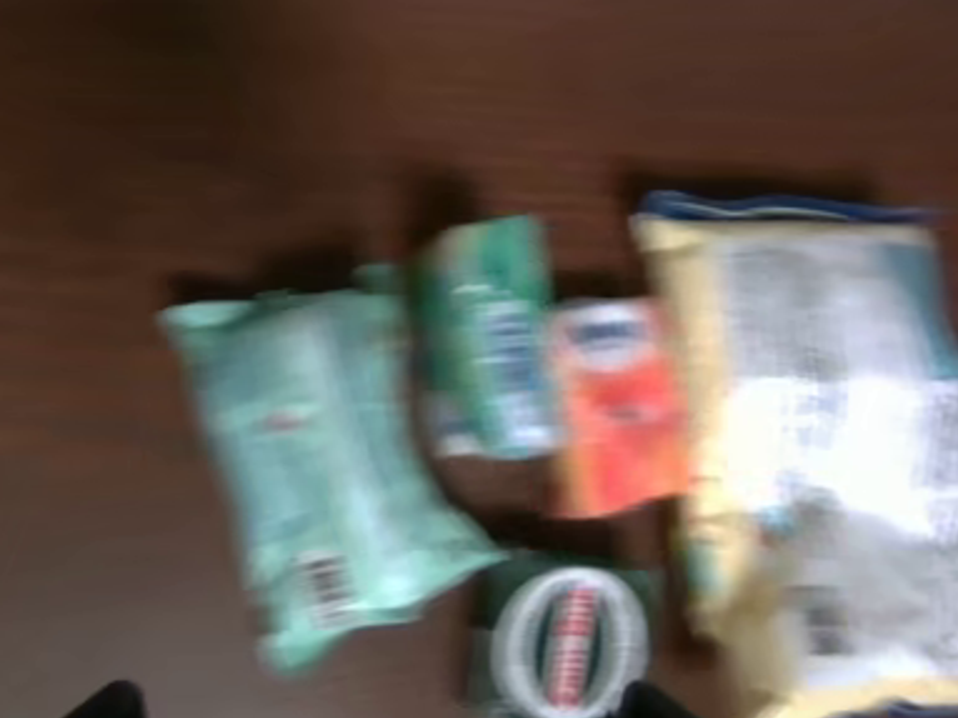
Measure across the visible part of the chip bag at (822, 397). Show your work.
Real size ≈ 19.1 cm
Opposite edges: (793, 199), (869, 708)
Size in the image = √((869 − 793)² + (708 − 199)²) = 515 px
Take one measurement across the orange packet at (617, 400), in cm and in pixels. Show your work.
Real size ≈ 7.4 cm
Opposite edges: (611, 302), (624, 509)
Size in the image = √((624 − 611)² + (509 − 302)²) = 207 px
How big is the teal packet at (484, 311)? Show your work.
Real size ≈ 7.1 cm
Opposite edges: (479, 223), (493, 455)
Size in the image = √((493 − 479)² + (455 − 223)²) = 232 px
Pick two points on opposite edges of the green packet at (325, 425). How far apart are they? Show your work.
Real size ≈ 11.0 cm
Opposite edges: (285, 294), (386, 621)
Size in the image = √((386 − 285)² + (621 − 294)²) = 342 px
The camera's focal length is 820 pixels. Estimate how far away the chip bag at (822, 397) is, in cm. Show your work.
Distance from the camera = focal length × real size ÷ size in the image = 820 × 19.1 ÷ 515 = 30.4 cm
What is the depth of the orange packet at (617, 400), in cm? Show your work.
Distance from the camera = focal length × real size ÷ size in the image = 820 × 7.4 ÷ 207 = 29.3 cm
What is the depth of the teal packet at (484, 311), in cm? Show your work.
Distance from the camera = focal length × real size ÷ size in the image = 820 × 7.1 ÷ 232 = 25.1 cm
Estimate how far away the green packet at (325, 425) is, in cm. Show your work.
Distance from the camera = focal length × real size ÷ size in the image = 820 × 11.0 ÷ 342 = 26.4 cm
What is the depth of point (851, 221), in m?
0.31
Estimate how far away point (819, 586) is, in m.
0.29
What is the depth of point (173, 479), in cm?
26.7
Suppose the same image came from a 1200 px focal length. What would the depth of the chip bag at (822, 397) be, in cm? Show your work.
Distance from the camera = focal length × real size ÷ size in the image = 1200 × 19.1 ÷ 515 = 44.5 cm
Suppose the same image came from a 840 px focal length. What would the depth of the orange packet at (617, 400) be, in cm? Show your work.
Distance from the camera = focal length × real size ÷ size in the image = 840 × 7.4 ÷ 207 = 30.0 cm
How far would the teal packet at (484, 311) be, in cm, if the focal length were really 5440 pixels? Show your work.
Distance from the camera = focal length × real size ÷ size in the image = 5440 × 7.1 ÷ 232 = 166.5 cm
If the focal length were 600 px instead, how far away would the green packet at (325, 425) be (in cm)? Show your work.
Distance from the camera = focal length × real size ÷ size in the image = 600 × 11.0 ÷ 342 = 19.3 cm
